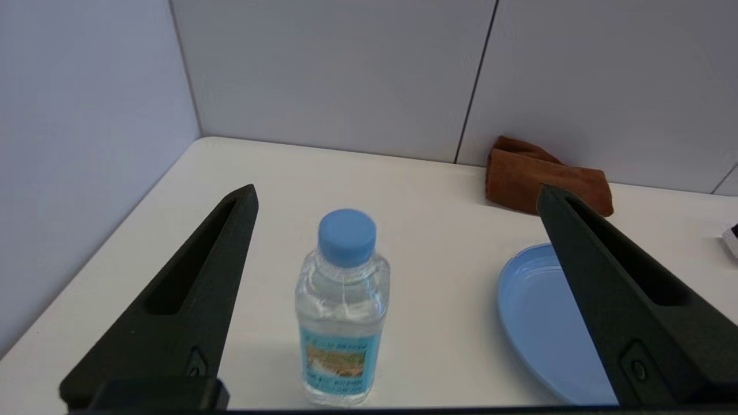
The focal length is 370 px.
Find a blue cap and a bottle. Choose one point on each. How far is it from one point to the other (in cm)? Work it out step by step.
Blue cap: pixel (347, 229), depth ≈ 20.2 cm
Bottle: pixel (342, 291), depth ≈ 20.9 cm
Offset in the image plane ≈ 3.5 cm
Depth offset = 20.9 - 20.2 = 0.7 cm
Distance = sqrt(offset in the image plane^2 + depth offset^2) = sqrt(3.5^2 + 0.7^2) = 3.6 cm
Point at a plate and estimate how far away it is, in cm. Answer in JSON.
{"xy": [542, 319], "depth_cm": 37.7}
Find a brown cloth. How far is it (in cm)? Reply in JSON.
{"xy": [523, 169], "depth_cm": 50.8}
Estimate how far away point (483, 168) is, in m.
0.587
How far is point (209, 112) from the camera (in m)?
0.565
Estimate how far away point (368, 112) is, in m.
0.547
